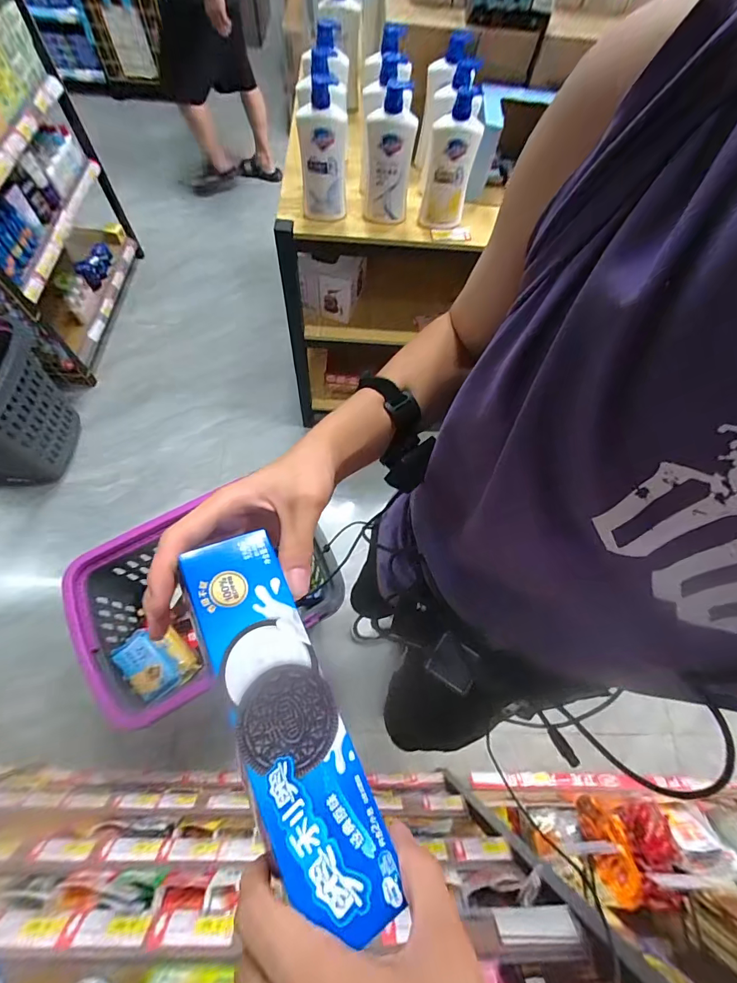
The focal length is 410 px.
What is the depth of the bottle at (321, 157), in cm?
86.5
